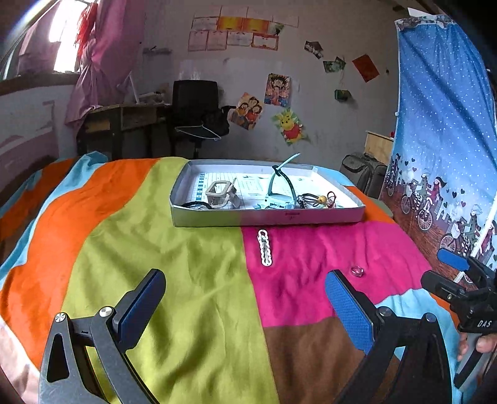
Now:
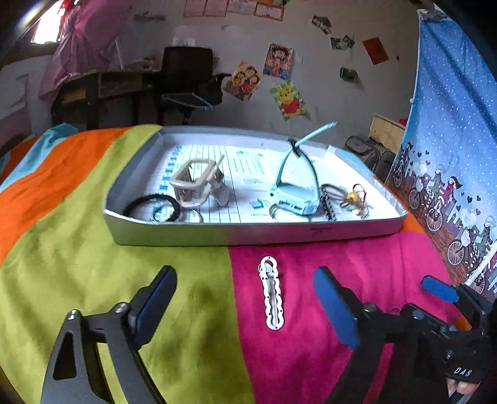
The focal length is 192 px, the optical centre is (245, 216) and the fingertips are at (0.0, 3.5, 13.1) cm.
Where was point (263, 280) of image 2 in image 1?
[260, 241]
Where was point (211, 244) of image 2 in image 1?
[230, 225]
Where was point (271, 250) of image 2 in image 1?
[265, 228]
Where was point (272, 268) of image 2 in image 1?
[265, 235]
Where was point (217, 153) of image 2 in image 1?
[230, 177]
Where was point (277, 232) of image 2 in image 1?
[267, 216]
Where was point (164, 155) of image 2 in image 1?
[194, 180]
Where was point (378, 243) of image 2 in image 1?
[344, 228]
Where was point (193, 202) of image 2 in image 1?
[219, 205]
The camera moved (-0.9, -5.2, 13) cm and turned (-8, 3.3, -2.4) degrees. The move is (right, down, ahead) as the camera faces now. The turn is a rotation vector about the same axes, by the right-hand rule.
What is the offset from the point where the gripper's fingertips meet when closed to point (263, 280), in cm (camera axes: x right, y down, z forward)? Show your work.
Match in image 1: (260, 241)
Lens distortion: small
With the camera's turn undone = (260, 241) rotated by (8, -3.3, 2.4) degrees = (248, 214)
Disparity in y = 214 - 280 = -66 px
Pixels from centre = 214 - 216 = -2 px
Depth = (focal length * move down - pixels from centre * move ahead) / disparity = (192 * (-5.2) - (-2) * 13) / (-66) = (-998.4 - (-26)) / (-66) = -972.4 / (-66) = 14.7 cm
Right of the camera ~ 1.4 cm
Down from the camera ~ 5.1 cm
Offset = (right, down, depth) - fingertips = (1.4, 5.1, 14.7) - (0.0, 3.5, 13.1) = (1.4, 1.6, 1.6) cm
Would the fingertips close on that exact spot? no
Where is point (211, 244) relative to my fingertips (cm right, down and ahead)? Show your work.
Match in image 1: (230, 225)
Lens distortion: small
With the camera's turn undone = (230, 225) rotated by (8, -3.3, 2.4) degrees = (219, 197)
Disparity in y = 197 - 244 = -47 px
Pixels from centre = 197 - 216 = -19 px
Depth = (focal length * move down - pixels from centre * move ahead) / disparity = (192 * (-5.2) - (-19) * 13) / (-47) = (-998.4 - (-247)) / (-47) = -751.4 / (-47) = 16.0 cm
Right of the camera = (x - centre x) * depth / focal length = (211 - 245) * 16.0 / 192 = -2.8 cm
Down from the camera = (y - centre y) * depth / focal length = (244 - 216) * 16.0 / 192 = 2.3 cm
Offset = (right, down, depth) - fingertips = (-2.8, 2.3, 16.0) - (0.0, 3.5, 13.1) = (-2.8, -1.2, 2.9) cm
Would the fingertips close on that exact spot? no
